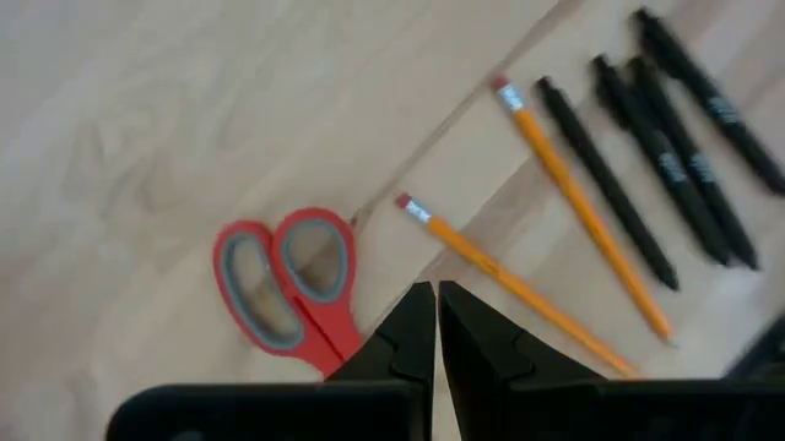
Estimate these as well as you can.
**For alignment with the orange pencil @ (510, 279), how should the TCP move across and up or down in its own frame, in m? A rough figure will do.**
Move the gripper 0.05 meters to the right and 0.05 meters down.

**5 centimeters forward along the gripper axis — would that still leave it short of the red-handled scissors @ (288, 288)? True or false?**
true

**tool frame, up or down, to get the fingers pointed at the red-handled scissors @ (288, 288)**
Move down.

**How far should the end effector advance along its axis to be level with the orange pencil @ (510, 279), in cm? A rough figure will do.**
Around 10 centimeters to go.

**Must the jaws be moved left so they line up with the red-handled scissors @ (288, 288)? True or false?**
true

